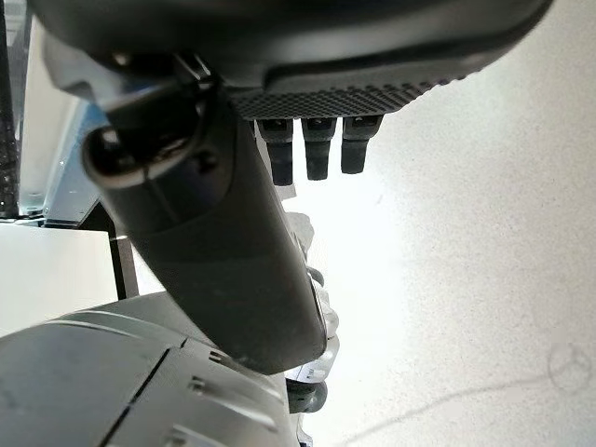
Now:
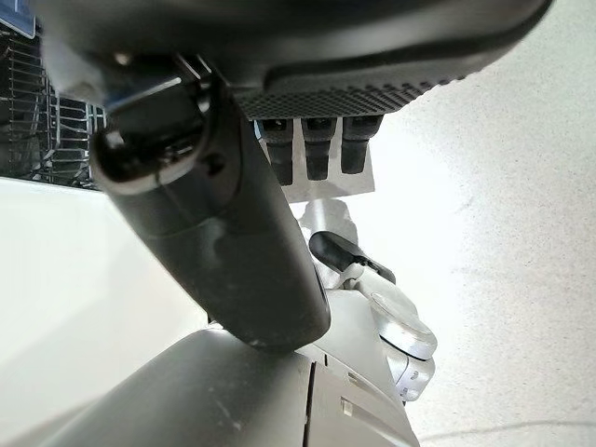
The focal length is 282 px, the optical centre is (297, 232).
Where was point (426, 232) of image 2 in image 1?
[346, 229]
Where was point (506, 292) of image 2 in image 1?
[419, 277]
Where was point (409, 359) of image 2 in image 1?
hidden
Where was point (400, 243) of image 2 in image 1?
[324, 242]
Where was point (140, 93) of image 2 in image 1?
on the gripper
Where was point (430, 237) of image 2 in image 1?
[350, 234]
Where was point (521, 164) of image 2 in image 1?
[417, 161]
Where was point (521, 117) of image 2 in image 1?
[412, 121]
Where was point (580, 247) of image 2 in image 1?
[472, 229]
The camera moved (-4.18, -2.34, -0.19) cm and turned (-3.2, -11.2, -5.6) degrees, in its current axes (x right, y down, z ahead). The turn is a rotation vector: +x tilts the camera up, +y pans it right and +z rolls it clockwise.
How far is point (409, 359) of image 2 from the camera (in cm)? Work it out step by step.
In image 1: hidden, so can't triangulate
Estimated depth ≈ 23.7 cm
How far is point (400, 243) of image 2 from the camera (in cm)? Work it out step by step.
In image 1: (324, 242)
Lens distortion: small
With the camera's turn undone = (324, 242) rotated by (3.2, 11.2, 5.6) degrees = (381, 232)
Parallax in x = 381 - 400 = -19 px
Pixels from centre = 381 - 297 = 84 px
Depth = (focal length * move right - pixels from centre * move ahead) / parallax = (282 * (-4.18) - 84 * (-0.19)) / (-19) = (-1178.76 - (-15.96)) / (-19) = -1162.8 / (-19) = 61.2 cm
